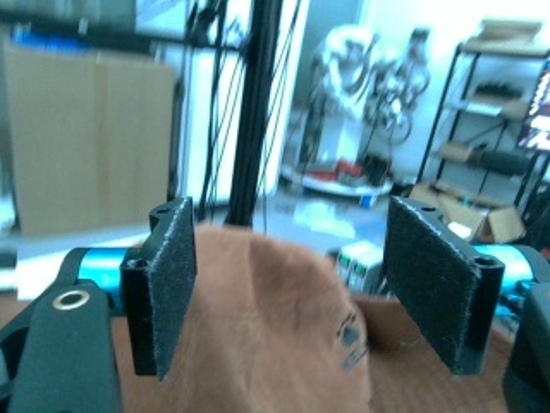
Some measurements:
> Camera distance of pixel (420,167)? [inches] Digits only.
130.6
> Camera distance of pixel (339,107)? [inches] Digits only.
112.8
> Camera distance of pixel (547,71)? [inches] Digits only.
54.8
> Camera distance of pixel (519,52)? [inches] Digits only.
102.1
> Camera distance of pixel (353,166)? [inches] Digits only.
121.7
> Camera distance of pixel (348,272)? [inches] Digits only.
73.1
